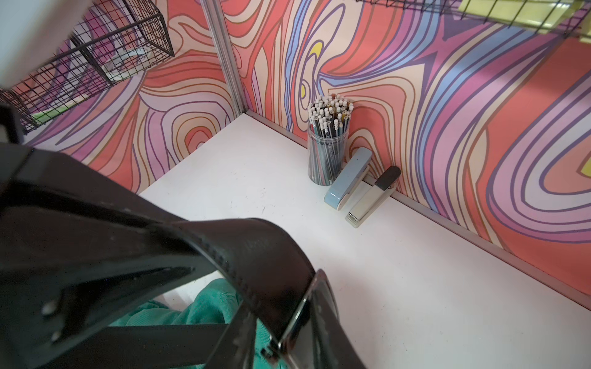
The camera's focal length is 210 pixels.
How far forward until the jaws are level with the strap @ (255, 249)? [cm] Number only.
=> 0.9
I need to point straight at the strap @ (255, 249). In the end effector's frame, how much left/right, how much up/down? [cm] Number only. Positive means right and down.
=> (-1.4, -2.1)
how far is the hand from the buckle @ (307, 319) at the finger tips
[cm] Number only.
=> 2.4
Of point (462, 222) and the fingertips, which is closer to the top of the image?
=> point (462, 222)
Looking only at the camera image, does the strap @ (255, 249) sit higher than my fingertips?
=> yes
